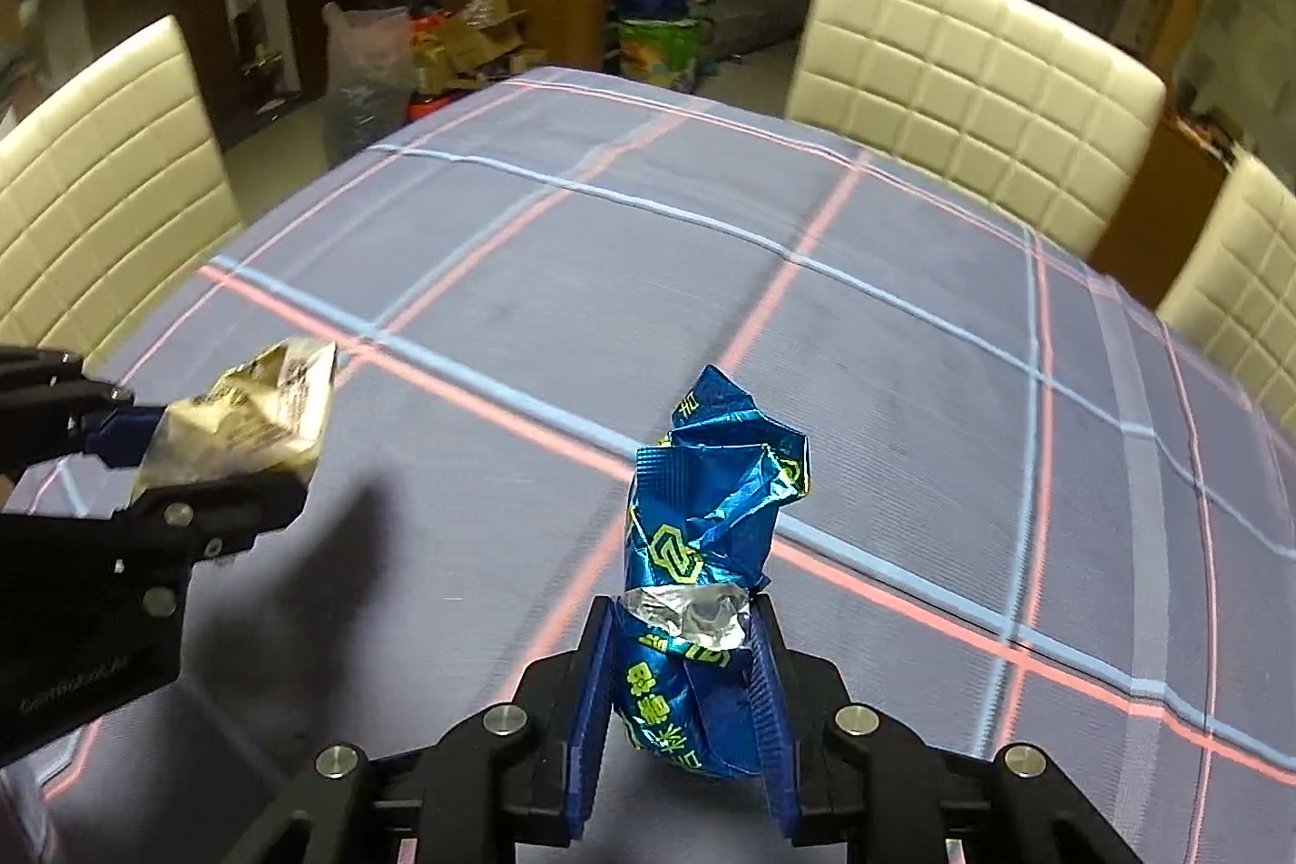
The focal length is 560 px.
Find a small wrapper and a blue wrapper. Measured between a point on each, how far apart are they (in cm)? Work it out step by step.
Small wrapper: at (261, 419), depth ≈ 12.0 cm
Blue wrapper: at (705, 501), depth ≈ 10.7 cm
Offset across the image ≈ 12.1 cm
Depth offset = 12.0 − 10.7 = 1.3 cm
Distance = √(offset across the image² + depth offset²) = √(12.1² + 1.3²) = 12.2 cm
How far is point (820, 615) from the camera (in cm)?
18.6
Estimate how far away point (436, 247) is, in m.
0.272
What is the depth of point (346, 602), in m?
0.168
